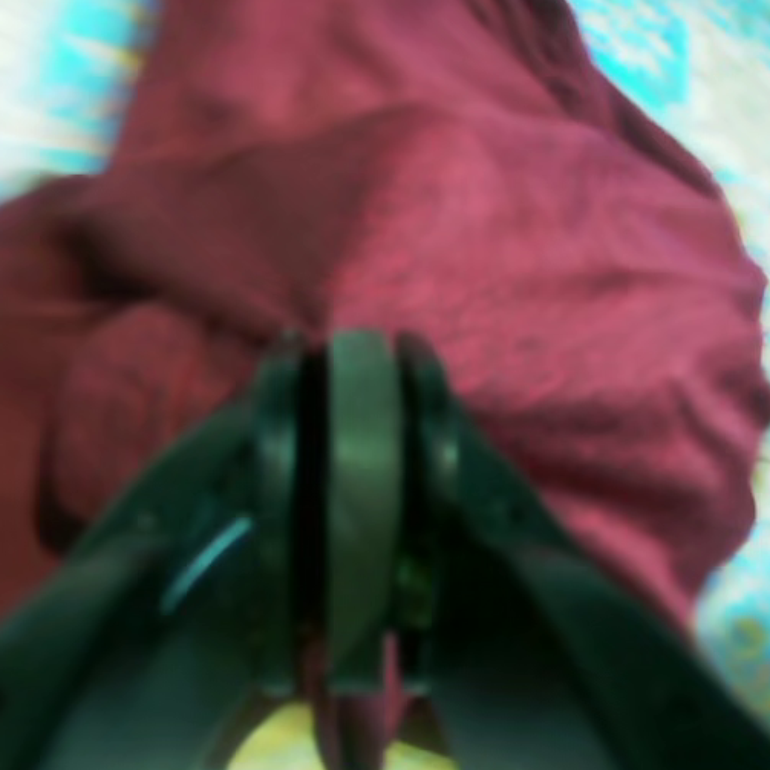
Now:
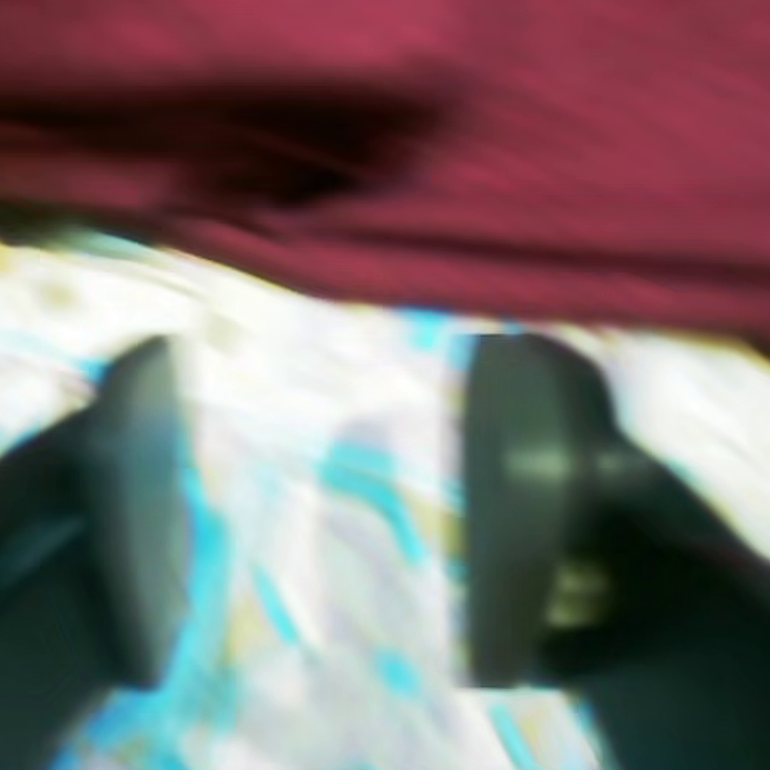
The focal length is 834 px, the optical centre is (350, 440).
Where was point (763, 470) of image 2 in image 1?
out of view
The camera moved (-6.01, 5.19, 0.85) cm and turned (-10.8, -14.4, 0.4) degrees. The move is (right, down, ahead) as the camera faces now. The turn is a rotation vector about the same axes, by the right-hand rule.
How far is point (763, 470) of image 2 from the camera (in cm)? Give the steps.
Same point in image 1: out of view, so can't triangulate
Depth ≈ 21.1 cm
